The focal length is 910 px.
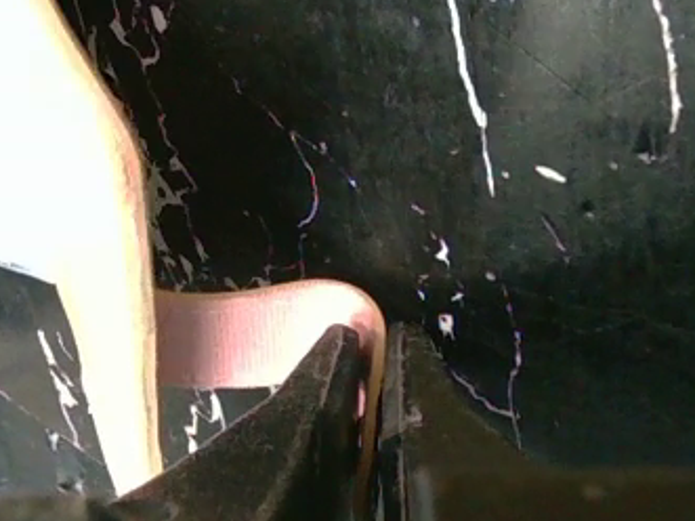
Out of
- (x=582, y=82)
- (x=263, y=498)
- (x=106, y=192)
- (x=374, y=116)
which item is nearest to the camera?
(x=263, y=498)

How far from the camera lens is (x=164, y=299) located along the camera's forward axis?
0.181m

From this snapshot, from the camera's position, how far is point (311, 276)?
0.163m

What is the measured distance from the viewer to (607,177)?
110mm

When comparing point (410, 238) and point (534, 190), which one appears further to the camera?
point (410, 238)

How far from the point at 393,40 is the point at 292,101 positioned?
0.085 feet

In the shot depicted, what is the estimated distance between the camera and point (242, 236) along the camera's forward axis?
17.3cm

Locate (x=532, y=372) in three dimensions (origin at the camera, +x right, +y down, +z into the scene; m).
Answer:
(0.028, 0.017, 0.135)

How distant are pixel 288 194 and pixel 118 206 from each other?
2.8cm

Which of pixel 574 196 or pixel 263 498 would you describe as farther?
pixel 574 196

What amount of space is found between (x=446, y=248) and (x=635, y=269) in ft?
0.103

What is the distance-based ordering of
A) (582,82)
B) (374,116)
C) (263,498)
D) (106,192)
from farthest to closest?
(106,192), (374,116), (582,82), (263,498)

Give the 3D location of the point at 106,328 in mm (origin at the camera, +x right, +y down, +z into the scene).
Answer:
(-43, 12, 169)

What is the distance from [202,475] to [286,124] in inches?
3.00

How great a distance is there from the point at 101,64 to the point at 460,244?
8.7 cm

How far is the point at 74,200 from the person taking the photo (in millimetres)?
159

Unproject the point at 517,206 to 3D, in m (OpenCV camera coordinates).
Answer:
(0.023, -0.007, 0.123)

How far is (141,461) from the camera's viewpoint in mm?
174

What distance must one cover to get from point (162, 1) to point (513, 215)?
7.4 centimetres

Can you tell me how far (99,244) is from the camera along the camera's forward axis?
161mm

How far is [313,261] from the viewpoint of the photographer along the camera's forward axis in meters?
0.161

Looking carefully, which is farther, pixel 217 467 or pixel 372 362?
pixel 372 362

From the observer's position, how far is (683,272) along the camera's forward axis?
0.109 meters
